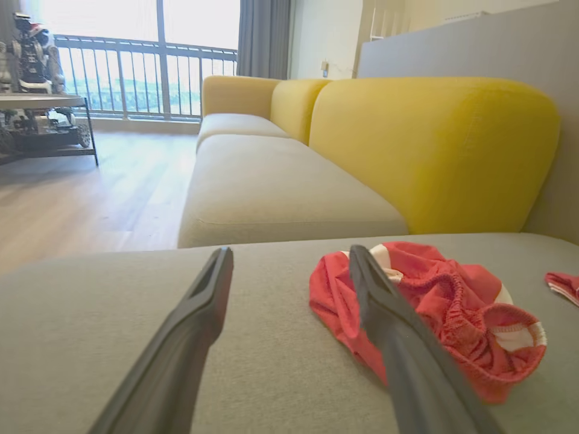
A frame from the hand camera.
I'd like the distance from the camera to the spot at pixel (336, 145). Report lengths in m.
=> 1.31 m.
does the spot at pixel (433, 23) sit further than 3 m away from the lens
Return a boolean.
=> False
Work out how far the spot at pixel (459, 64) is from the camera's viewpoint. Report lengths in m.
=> The spot at pixel (459, 64) sits about 1.05 m away.
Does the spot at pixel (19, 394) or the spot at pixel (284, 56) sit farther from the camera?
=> The spot at pixel (284, 56).
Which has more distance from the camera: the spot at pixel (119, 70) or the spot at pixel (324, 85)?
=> The spot at pixel (119, 70) is the farther one.
